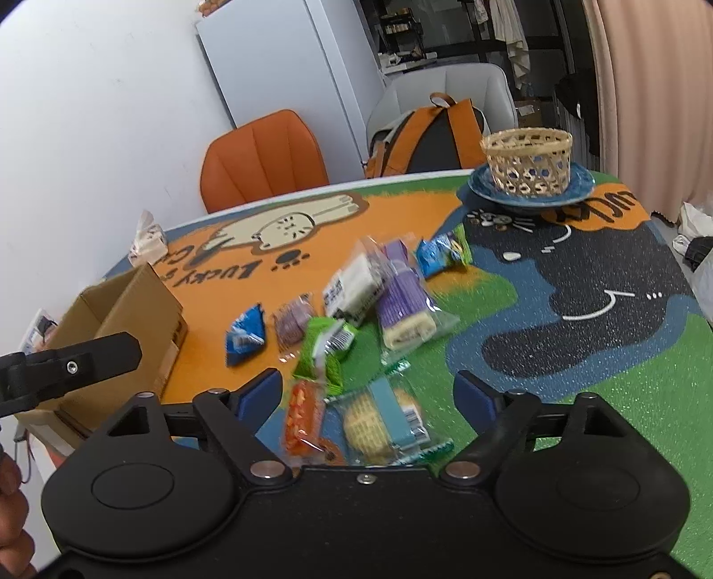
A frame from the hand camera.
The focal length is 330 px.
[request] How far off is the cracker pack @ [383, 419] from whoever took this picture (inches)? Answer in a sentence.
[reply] The depth at the cracker pack @ [383, 419] is 7.3 inches.
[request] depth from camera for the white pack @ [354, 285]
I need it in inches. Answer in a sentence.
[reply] From the lens, the white pack @ [354, 285] is about 10.6 inches away.
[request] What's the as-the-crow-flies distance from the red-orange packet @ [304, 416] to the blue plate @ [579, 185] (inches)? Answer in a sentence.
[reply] The segment joining the red-orange packet @ [304, 416] and the blue plate @ [579, 185] has a length of 14.6 inches.
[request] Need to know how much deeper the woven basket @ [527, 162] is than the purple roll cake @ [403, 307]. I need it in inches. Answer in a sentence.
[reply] Subtracting the depth of the purple roll cake @ [403, 307] from that of the woven basket @ [527, 162] gives 2.0 inches.
